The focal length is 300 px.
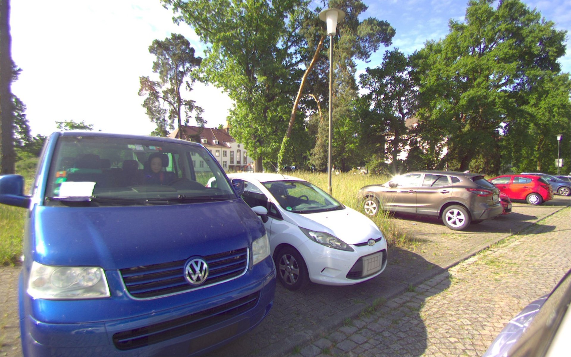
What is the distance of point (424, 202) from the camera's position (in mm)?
8822

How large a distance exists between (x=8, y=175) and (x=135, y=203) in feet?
3.04

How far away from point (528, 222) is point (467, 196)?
309 cm

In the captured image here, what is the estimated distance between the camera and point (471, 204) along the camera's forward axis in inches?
308

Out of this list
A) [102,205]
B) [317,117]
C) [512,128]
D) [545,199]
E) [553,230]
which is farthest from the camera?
[512,128]

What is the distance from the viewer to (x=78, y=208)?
2.09 m

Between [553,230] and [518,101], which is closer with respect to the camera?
[553,230]

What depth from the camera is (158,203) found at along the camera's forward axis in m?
2.42

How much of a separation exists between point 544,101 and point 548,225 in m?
38.6

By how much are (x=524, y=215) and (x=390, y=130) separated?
32560 millimetres

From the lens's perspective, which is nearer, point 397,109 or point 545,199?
point 545,199

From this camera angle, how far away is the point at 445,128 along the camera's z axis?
1545 inches

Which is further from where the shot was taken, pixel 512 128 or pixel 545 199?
pixel 512 128

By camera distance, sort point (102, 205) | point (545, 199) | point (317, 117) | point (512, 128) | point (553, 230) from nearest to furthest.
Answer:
point (102, 205), point (553, 230), point (545, 199), point (317, 117), point (512, 128)

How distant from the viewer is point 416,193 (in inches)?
353

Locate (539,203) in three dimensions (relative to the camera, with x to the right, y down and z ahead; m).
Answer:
(12.81, 1.36, 14.69)

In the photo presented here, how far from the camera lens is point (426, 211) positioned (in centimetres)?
871

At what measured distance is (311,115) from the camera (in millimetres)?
32436

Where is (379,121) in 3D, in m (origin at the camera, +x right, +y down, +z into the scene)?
(13.00, -6.84, 39.40)

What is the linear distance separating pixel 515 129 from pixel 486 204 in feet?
133

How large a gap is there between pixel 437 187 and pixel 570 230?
3.45 metres

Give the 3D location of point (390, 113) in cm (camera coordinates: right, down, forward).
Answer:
(1264, -692, 3447)

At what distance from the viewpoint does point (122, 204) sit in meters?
2.25
